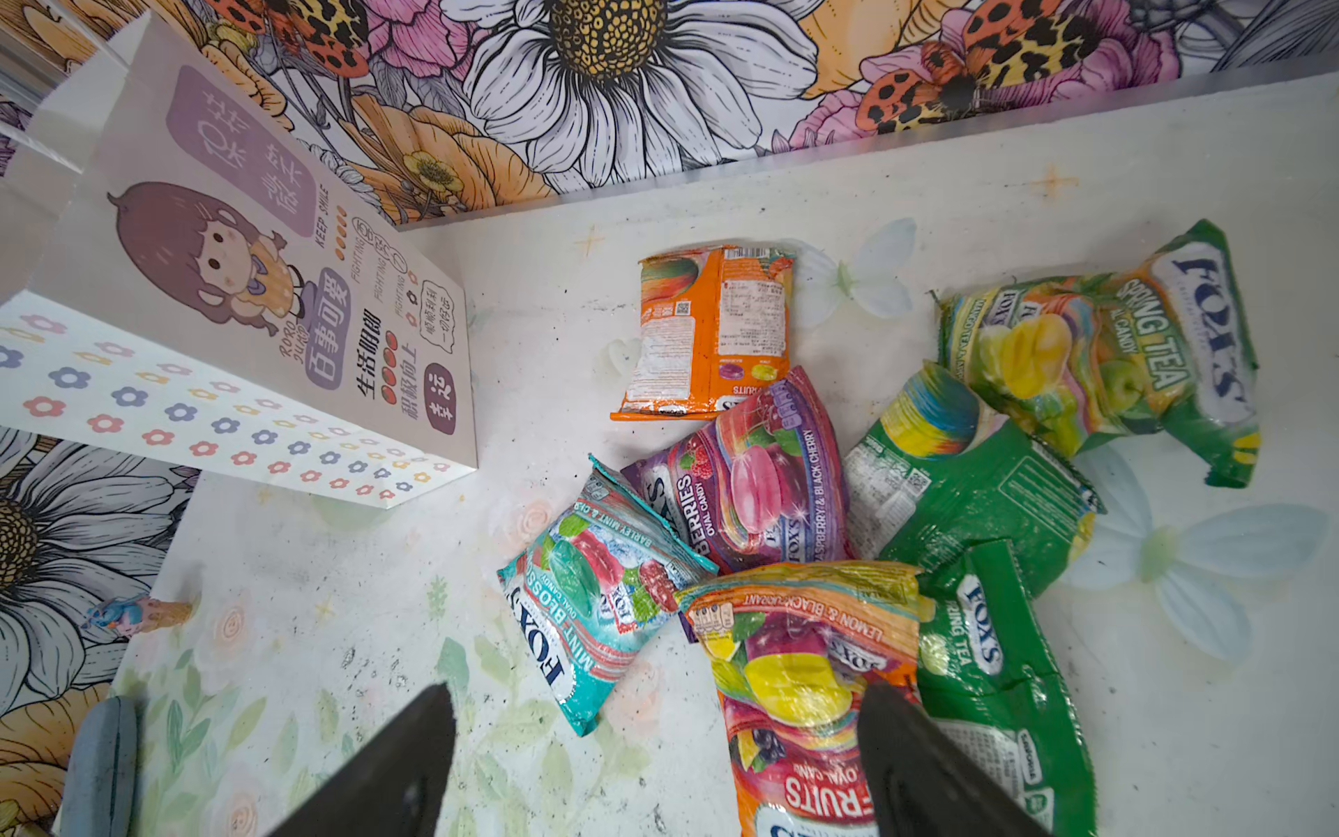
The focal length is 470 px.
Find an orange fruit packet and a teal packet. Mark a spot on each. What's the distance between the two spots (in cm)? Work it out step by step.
Orange fruit packet: at (713, 291), depth ≈ 36.1 cm
Teal packet: at (593, 582), depth ≈ 31.2 cm
Offset across the image ≈ 21.4 cm
Depth offset = 36.1 - 31.2 = 4.9 cm
Straight-line distance = √(offset across the image² + depth offset²) = √(21.4² + 4.9²) = 22.0 cm
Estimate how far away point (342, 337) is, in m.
0.346
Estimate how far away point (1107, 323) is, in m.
0.237
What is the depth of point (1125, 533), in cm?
25.8
